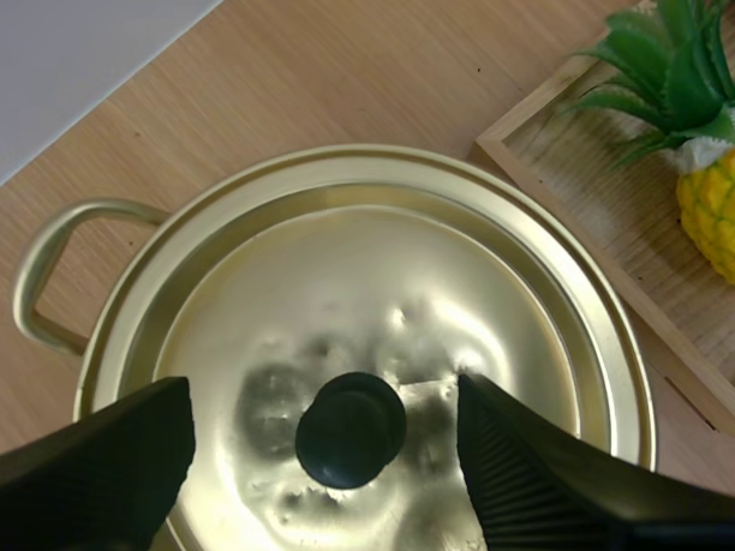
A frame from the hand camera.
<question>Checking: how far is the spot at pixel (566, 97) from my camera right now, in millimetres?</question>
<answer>210 millimetres</answer>
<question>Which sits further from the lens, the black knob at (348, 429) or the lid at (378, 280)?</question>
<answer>the lid</answer>
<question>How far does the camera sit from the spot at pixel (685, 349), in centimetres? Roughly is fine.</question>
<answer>18 centimetres</answer>
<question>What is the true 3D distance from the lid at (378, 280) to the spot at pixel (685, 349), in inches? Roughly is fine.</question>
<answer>5 inches</answer>
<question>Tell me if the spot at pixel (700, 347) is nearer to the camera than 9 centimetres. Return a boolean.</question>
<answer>false</answer>
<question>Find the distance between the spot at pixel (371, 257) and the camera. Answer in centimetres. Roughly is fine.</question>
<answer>15 centimetres</answer>
